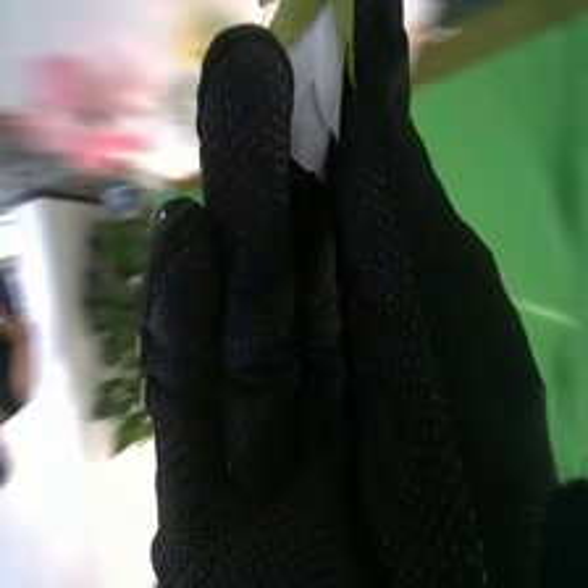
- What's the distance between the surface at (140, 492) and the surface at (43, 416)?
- 87 centimeters.
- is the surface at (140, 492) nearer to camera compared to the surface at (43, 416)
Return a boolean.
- False
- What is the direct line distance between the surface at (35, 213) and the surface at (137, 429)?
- 133 centimeters.
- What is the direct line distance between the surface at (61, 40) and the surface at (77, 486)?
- 303 centimeters.
